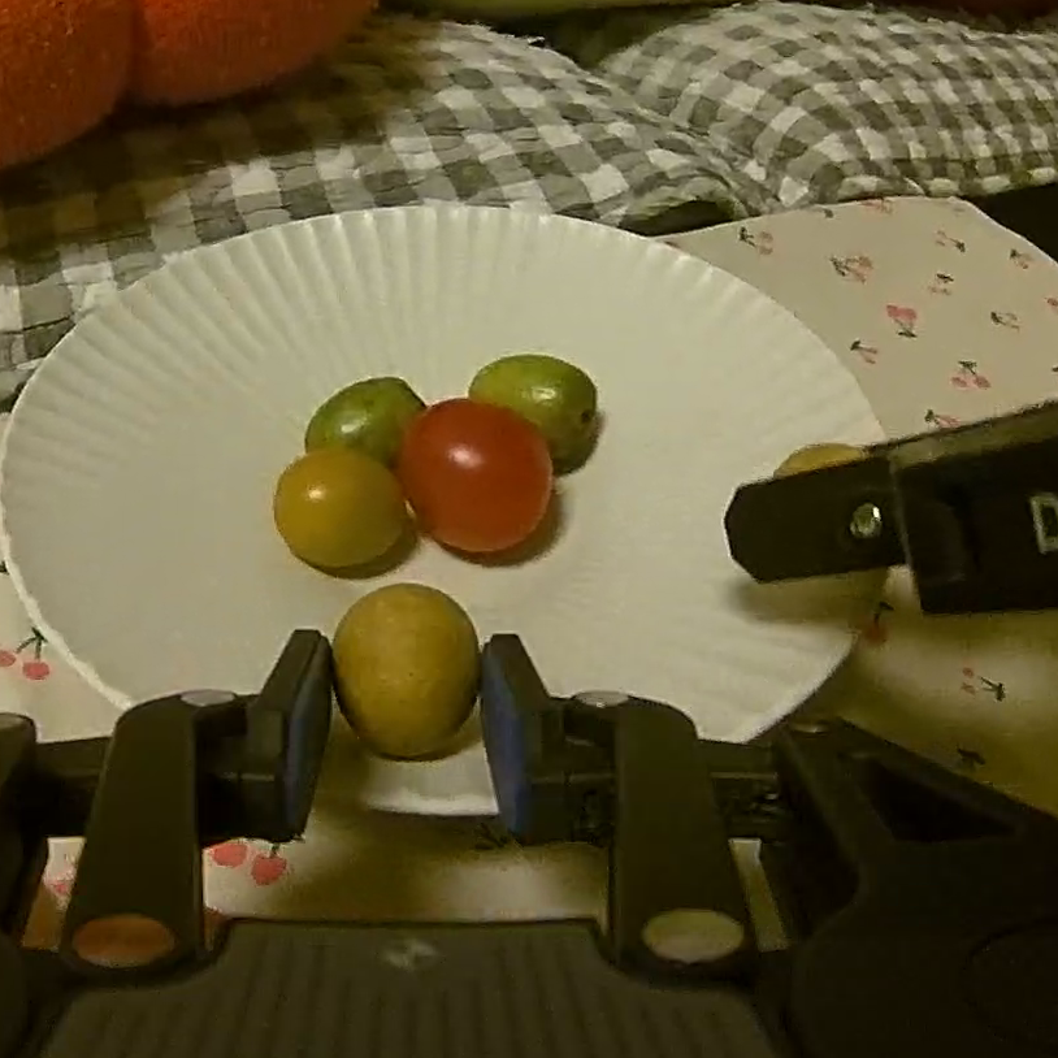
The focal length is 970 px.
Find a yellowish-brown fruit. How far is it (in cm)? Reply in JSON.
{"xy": [404, 670], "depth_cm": 14.5}
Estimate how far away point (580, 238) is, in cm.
30.0
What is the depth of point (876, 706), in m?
0.202
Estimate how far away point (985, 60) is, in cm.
46.2
